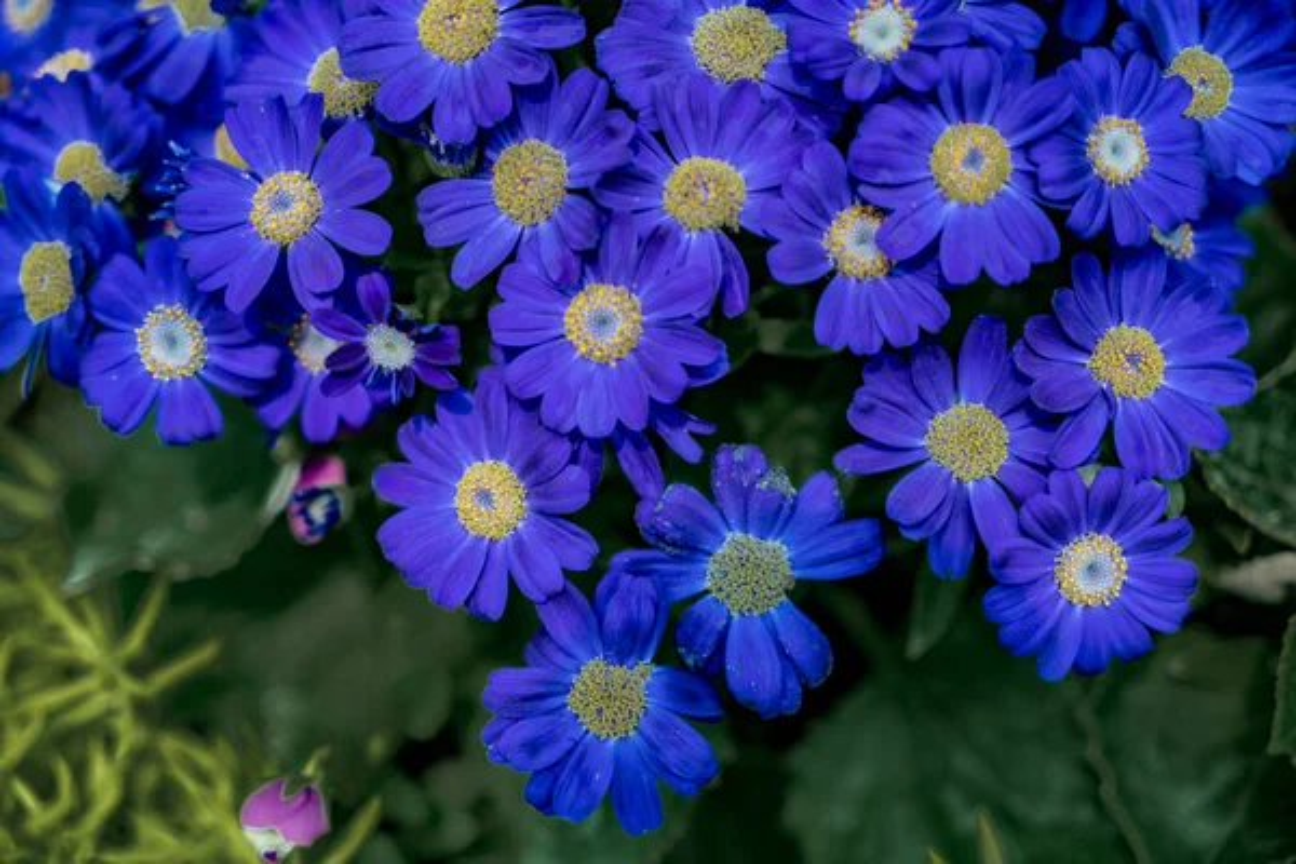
Along the viewing direction, how far away is the yellow disc floret at (530, 182) in metres? 0.299 m
Okay, how far behind the point at (478, 104) does the point at (808, 446) sit in metres? 0.047 m
Depth to the green leaf at (934, 610), please. Use metres. 0.327 m
Calculate the distance from the green leaf at (934, 610) to the blue flower at (752, 573). Use metres. 0.040 m
How far does the camera sit from the blue flower at (752, 573) in metres? 0.304 m
Next, the distance between the point at (286, 385) and the yellow disc floret at (530, 182). Use metres. 0.059 m
